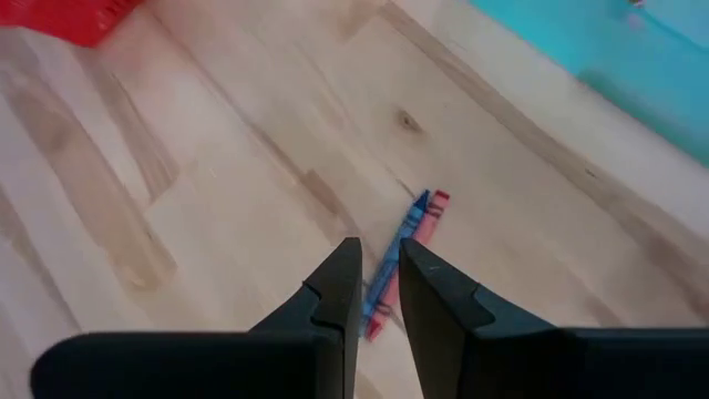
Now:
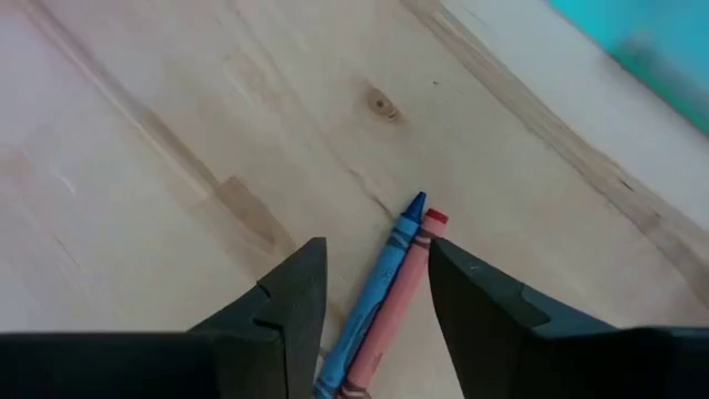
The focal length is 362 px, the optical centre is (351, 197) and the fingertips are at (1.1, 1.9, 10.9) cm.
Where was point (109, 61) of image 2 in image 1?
[236, 96]
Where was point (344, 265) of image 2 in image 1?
[380, 229]
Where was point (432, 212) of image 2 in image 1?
[439, 192]
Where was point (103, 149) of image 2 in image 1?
[234, 151]
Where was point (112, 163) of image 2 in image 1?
[240, 161]
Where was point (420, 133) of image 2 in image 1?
[434, 140]
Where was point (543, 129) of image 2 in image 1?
[526, 135]
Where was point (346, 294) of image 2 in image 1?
[380, 248]
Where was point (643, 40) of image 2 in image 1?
[598, 70]
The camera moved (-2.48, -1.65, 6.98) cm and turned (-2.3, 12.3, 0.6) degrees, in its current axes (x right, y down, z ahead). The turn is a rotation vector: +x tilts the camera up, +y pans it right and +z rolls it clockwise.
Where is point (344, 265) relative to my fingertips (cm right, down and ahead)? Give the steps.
In image 1: (380, 229)
Lens distortion: small
Corrected for the turn = (380, 229) rotated by (2.3, -12.3, -0.6) degrees = (302, 215)
Shift in y = 215 - 265 = -50 px
Pixels from centre = 215 - 197 = 18 px
Depth = (focal length * move down - pixels from centre * move ahead) / shift = (362 * (-1.65) - 18 * 6.98) / (-50) = (-597.3 - 125.64) / (-50) = -722.94 / (-50) = 14.5 cm
Right of the camera = (x - centre x) * depth / focal length = (344 - 351) * 14.5 / 362 = -0.3 cm
Down from the camera = (y - centre y) * depth / focal length = (265 - 197) * 14.5 / 362 = 2.7 cm
Offset = (right, down, depth) - fingertips = (-0.3, 2.7, 14.5) - (1.1, 1.9, 10.9) = (-1.4, 0.8, 3.6) cm
Between the fingers? no
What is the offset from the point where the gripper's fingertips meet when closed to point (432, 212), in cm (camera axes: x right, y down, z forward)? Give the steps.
In image 1: (439, 192)
Lens distortion: small
Corrected for the turn = (439, 192) rotated by (2.3, -12.3, -0.6) degrees = (360, 177)
Shift in x = 360 - 432 = -72 px
Pixels from centre = 360 - 351 = 9 px
Depth = (focal length * move right - pixels from centre * move ahead) / shift = (362 * (-2.48) - 9 * 6.98) / (-72) = (-897.76 - 62.82) / (-72) = -960.58 / (-72) = 13.3 cm
Right of the camera = (x - centre x) * depth / focal length = (432 - 351) * 13.3 / 362 = 3.0 cm
Down from the camera = (y - centre y) * depth / focal length = (212 - 197) * 13.3 / 362 = 0.6 cm
Offset = (right, down, depth) - fingertips = (3.0, 0.6, 13.3) - (1.1, 1.9, 10.9) = (1.9, -1.3, 2.4) cm
Between the fingers? no
